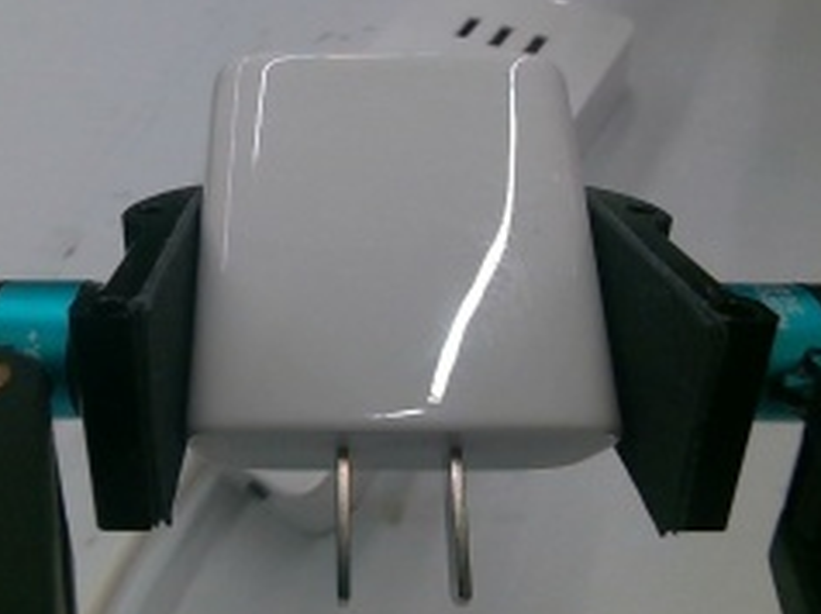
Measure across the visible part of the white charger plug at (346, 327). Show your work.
True size ≈ 4.9 cm
Edge pixels: (198, 327), (601, 327)
Size in pixels = 601 − 198 = 403 px
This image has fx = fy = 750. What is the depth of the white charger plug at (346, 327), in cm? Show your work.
Depth = focal length × true size / size in pixels = 750 × 4.9 / 403 = 9.1 cm
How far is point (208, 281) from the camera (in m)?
0.095
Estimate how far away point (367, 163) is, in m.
0.100
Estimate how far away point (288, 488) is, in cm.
19.1
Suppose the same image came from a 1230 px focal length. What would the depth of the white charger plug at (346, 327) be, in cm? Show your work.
Depth = focal length × true size / size in pixels = 1230 × 4.9 / 403 = 15.0 cm
